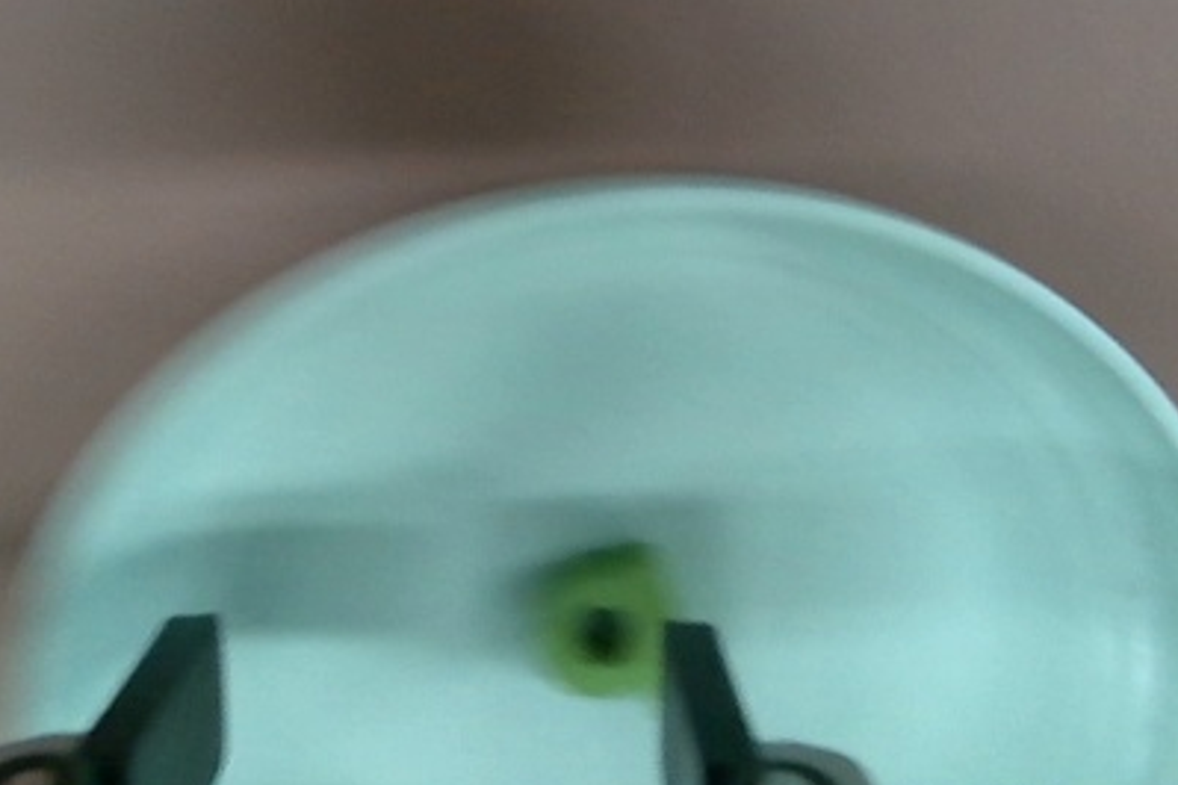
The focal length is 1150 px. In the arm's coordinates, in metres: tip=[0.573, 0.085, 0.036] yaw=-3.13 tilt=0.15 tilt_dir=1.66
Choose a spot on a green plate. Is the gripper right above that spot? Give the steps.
Green plate: pixel (931, 438)
Going straight down, the gripper lands at: (456, 560)
Error right in the image ~ 0.080 m
Error up in the image ~ 0.021 m
Image right, in the arm's axes = (cos(yaw), sin(yaw)) = (cos(-3.13), sin(-3.13)) = (-1.000, -0.012)
Image up, in the arm's axes = (-sin(yaw), cos(yaw)) = (0.012, -1.000)
Move = error right * image right + error up * image up = 0.080 * (-1.000, -0.012) + 0.021 * (0.012, -1.000) = (-0.080, -0.022) m
Goal = tip + move = (0.573, 0.085) + (-0.080, -0.022) = (0.493, 0.063) m
Length of the move = sqrt((-0.080)**2 + (-0.022)**2) = 0.083 m
Lined up (within 0.02 m)? 0.083 >= 0.02, so no
